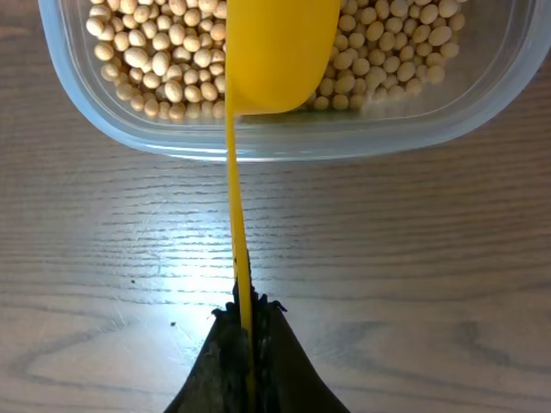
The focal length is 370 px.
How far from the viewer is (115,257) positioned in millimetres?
225

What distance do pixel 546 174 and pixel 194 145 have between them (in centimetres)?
18.7

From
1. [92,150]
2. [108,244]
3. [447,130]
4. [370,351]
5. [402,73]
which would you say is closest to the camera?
[447,130]

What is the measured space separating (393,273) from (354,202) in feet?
0.169

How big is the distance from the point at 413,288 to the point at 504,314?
0.058m

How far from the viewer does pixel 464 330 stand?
0.795 feet

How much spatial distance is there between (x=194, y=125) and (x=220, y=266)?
0.372 ft

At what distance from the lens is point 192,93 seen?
0.451 ft

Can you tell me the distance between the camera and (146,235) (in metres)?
0.220

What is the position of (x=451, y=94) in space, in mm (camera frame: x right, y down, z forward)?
(61, -39, 136)

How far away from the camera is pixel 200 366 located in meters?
0.067

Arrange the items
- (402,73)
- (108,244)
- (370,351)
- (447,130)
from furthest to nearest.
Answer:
1. (370,351)
2. (108,244)
3. (402,73)
4. (447,130)

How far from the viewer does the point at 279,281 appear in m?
0.230

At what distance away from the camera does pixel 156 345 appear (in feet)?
0.814

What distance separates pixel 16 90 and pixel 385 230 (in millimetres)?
220

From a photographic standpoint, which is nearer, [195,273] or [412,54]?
[412,54]

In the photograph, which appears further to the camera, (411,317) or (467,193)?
(411,317)

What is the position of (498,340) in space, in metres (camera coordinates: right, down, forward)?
(0.137, 0.083, 0.245)

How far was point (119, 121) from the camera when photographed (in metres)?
0.128

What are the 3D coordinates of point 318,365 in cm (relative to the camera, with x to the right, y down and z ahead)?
(2.8, 10.6, 25.3)

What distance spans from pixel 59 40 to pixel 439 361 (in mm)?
271

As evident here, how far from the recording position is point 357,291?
0.764ft

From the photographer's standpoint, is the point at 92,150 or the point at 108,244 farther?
the point at 108,244
